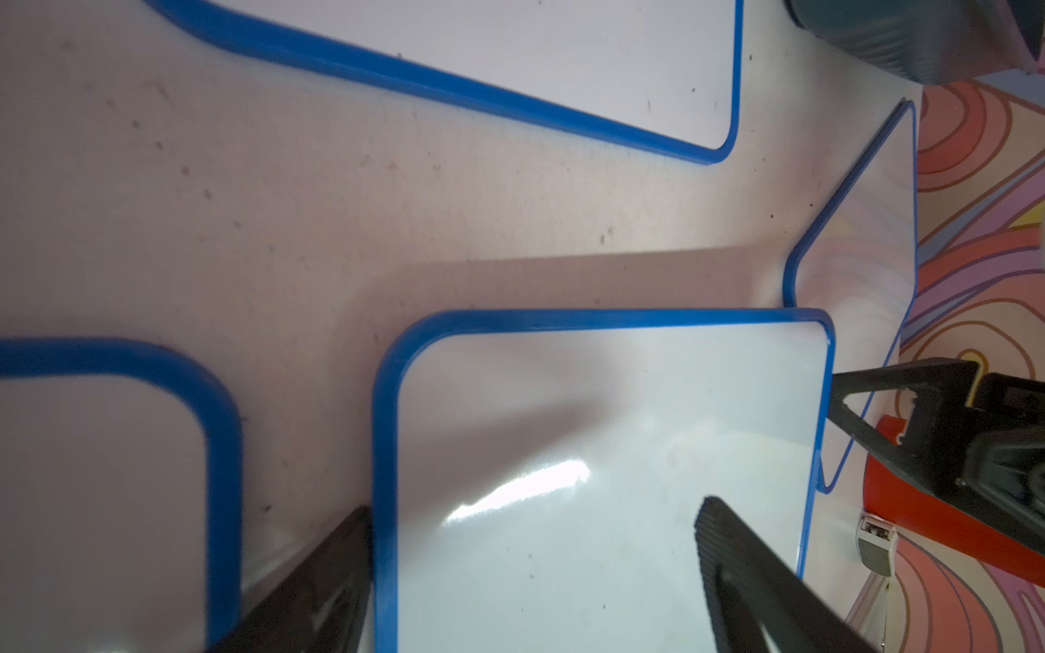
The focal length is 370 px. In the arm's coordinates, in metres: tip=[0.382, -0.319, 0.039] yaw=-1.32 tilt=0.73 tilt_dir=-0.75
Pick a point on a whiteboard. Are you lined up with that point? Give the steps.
Whiteboard: at (557, 443)
Going straight down, the gripper lands at: (482, 489)
Gap right in the picture ≈ 0.027 m
Gap up in the picture ≈ 0.009 m
Picture right, in the arm's axes = (cos(yaw), sin(yaw)) = (cos(-1.32), sin(-1.32)) = (0.248, -0.969)
Picture up, in the arm's axes = (-sin(yaw), cos(yaw)) = (0.969, 0.248)
Move = gap right · picture right + gap up · picture up = 0.027 · (0.248, -0.969) + 0.009 · (0.969, 0.248) = (0.015, -0.024) m
New position = tip + move = (0.382, -0.319) + (0.015, -0.024) = (0.397, -0.343) m
Length of the move = √(0.015² + (-0.024)²) = 0.028 m
Lined up (within 0.02 m)? 0.028 ≥ 0.02, so no
